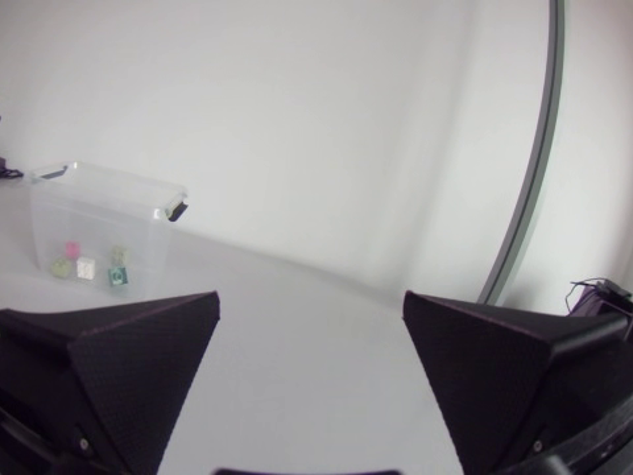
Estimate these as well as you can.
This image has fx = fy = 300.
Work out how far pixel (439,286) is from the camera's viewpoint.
91.3 centimeters.
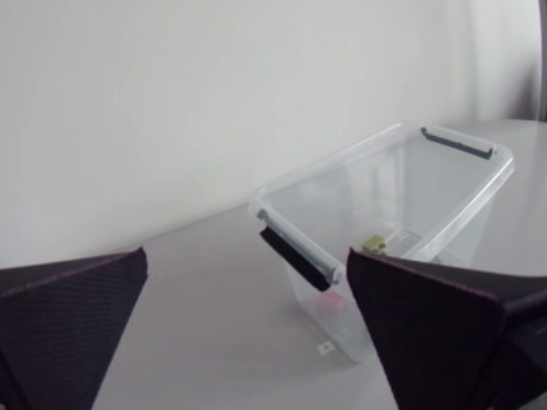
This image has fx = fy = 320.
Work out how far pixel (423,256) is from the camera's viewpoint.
22.5 centimeters.
